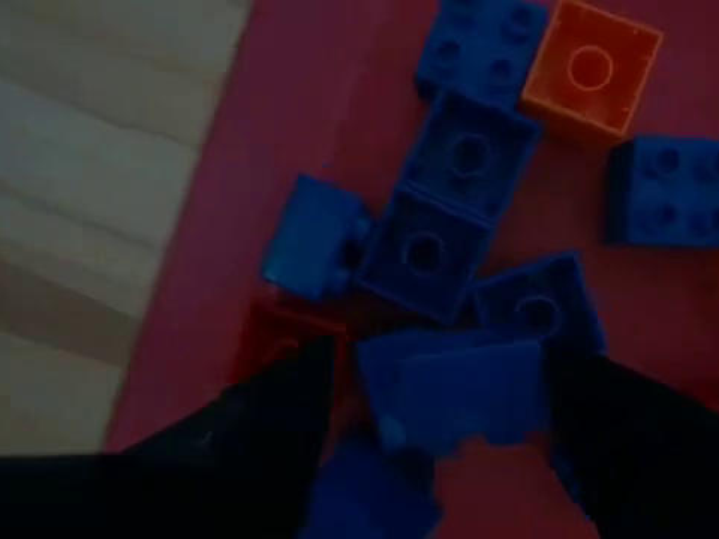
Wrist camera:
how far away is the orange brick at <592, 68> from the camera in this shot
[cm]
~14 centimetres

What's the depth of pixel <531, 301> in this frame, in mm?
~138 millimetres

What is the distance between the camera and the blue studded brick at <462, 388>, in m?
~0.11 metres

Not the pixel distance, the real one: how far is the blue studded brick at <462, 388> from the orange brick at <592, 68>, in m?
~0.10 metres

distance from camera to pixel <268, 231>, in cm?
~17 centimetres

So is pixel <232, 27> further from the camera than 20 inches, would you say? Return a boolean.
false

